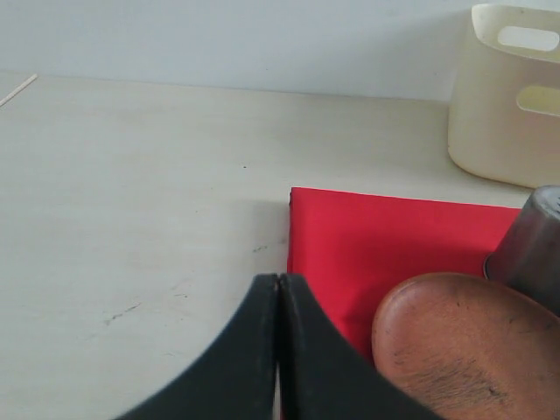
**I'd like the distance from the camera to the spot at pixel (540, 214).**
It's 29.6 centimeters away.

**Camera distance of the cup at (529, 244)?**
Roughly 30.8 centimeters.

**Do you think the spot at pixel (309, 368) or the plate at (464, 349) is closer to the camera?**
The spot at pixel (309, 368) is closer.

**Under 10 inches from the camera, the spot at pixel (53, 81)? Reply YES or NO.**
NO.

